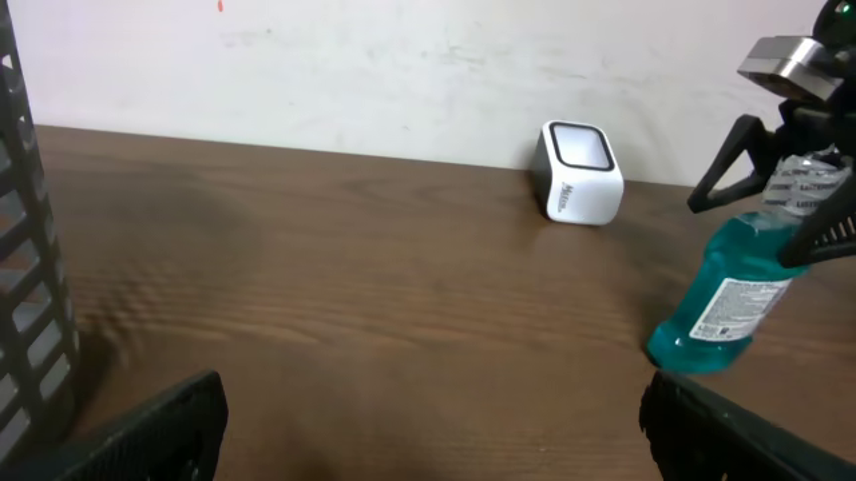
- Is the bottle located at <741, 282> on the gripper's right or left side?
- My answer: right.
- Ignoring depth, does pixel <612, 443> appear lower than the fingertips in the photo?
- Yes.
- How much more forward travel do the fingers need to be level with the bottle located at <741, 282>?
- The bottle located at <741, 282> is 172 millimetres ahead.
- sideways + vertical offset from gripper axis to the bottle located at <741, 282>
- Shift 204 millimetres right and 77 millimetres down.
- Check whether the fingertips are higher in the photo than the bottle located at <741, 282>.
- No.
